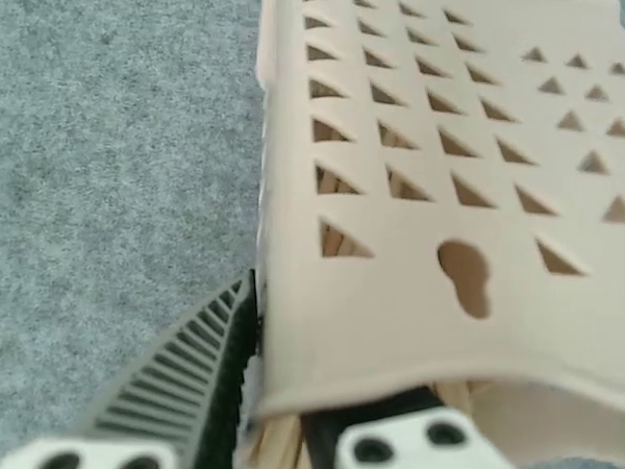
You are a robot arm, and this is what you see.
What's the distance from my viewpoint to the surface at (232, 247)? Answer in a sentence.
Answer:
The z-distance from the camera to the surface at (232, 247) is 8.9 inches.
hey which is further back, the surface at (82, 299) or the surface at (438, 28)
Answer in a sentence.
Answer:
Of the surface at (82, 299) and the surface at (438, 28), the one with the larger depth is the surface at (82, 299).
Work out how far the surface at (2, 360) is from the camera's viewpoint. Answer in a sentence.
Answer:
The camera depth at the surface at (2, 360) is 8.3 inches.
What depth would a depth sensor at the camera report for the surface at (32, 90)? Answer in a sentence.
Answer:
The camera depth at the surface at (32, 90) is 8.4 inches.
